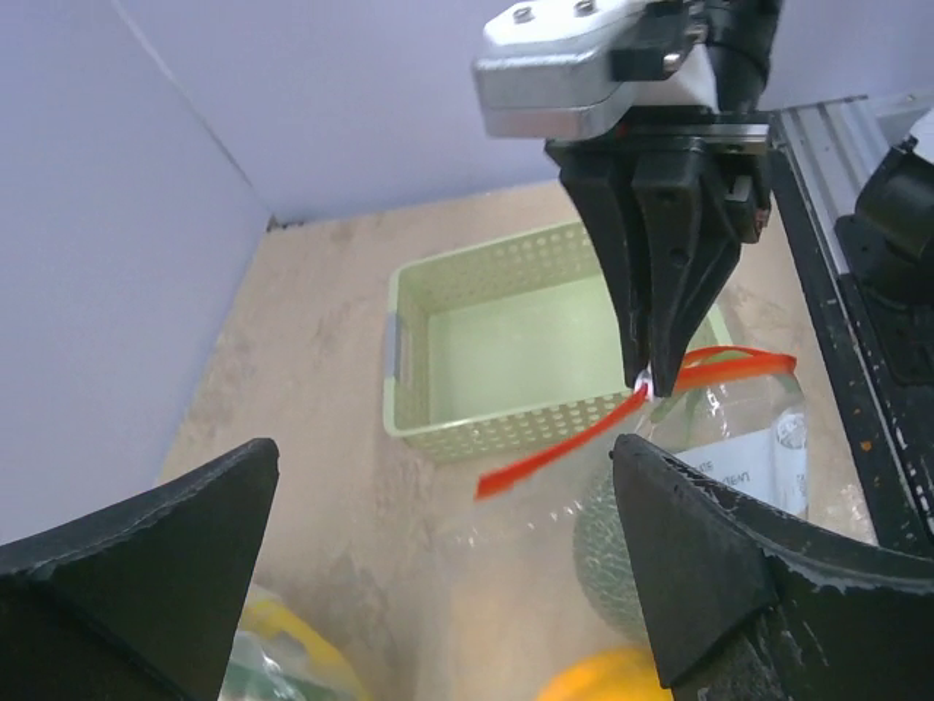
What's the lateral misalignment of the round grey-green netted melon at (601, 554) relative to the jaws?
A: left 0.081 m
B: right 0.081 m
B
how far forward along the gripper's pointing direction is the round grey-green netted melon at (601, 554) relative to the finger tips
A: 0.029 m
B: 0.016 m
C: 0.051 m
C
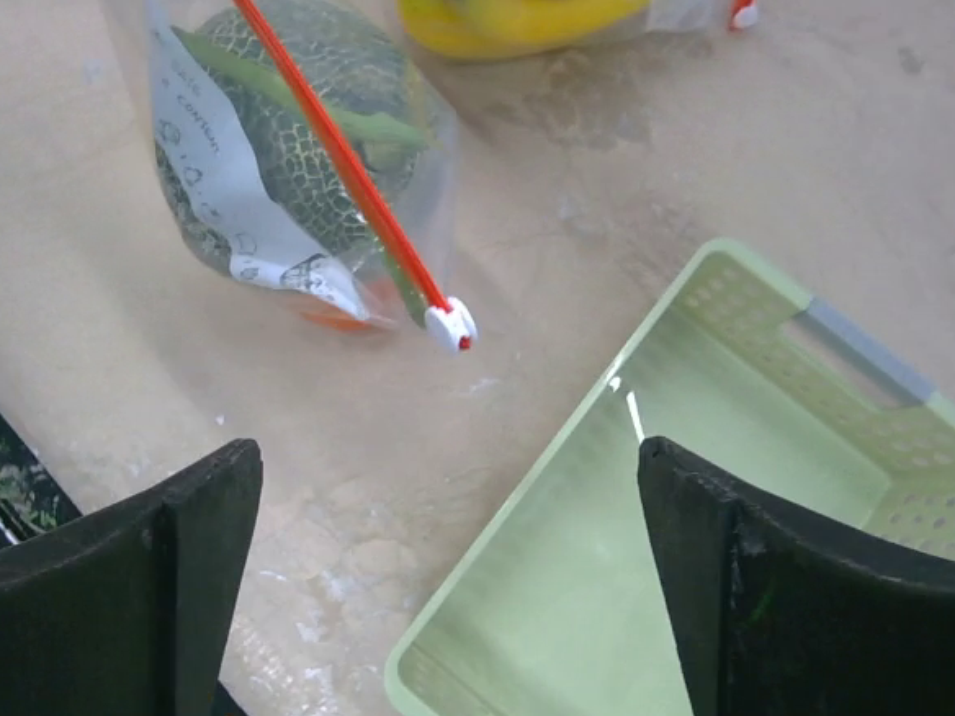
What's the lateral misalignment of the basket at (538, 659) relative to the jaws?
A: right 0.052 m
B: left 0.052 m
A
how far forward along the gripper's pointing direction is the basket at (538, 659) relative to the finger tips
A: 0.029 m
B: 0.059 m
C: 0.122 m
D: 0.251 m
A
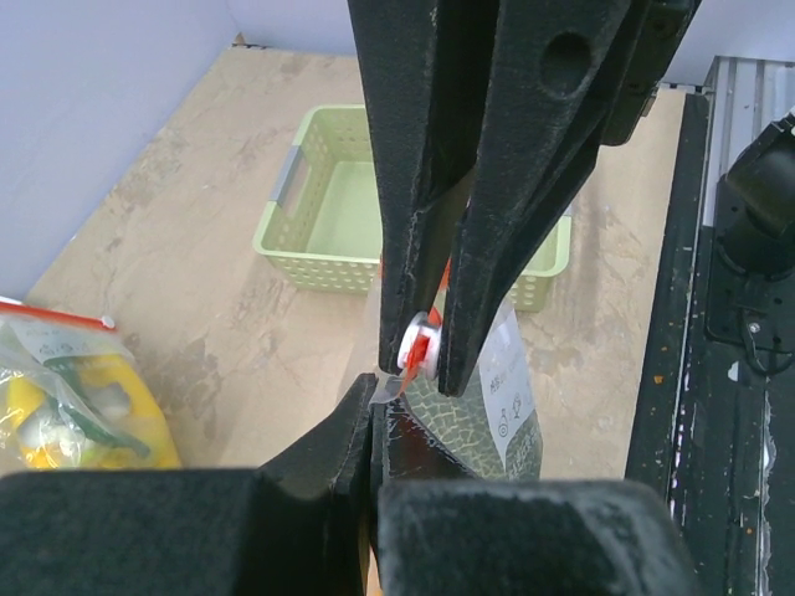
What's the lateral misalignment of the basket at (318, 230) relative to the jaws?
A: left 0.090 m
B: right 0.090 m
A
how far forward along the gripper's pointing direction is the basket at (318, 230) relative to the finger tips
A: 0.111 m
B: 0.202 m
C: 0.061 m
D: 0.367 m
D
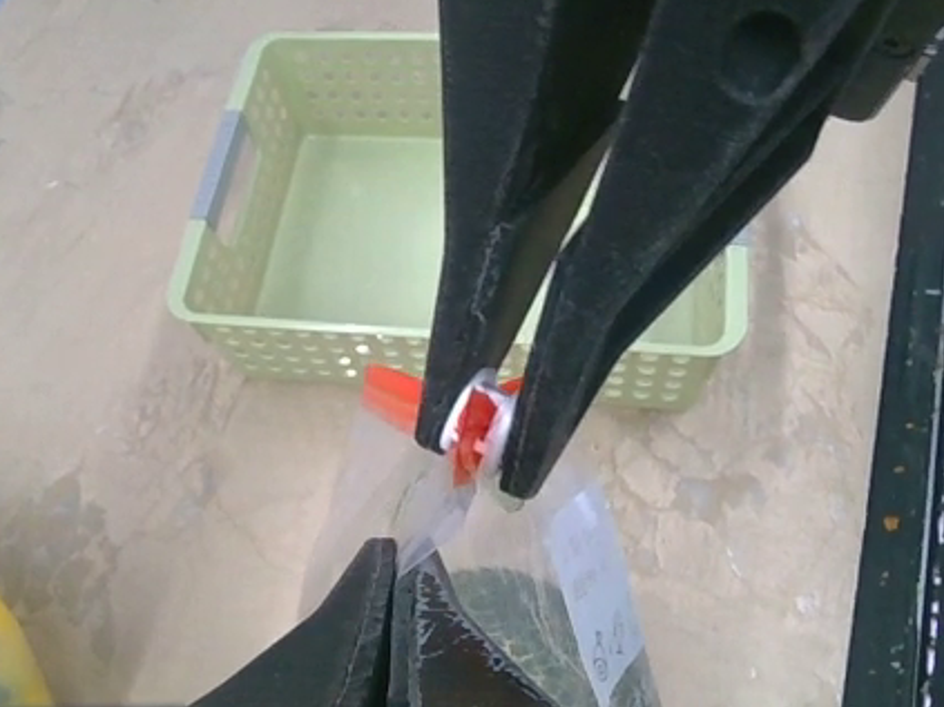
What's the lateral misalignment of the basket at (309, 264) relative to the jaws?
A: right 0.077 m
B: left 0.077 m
B
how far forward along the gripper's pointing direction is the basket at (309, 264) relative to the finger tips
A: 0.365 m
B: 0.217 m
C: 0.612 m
A
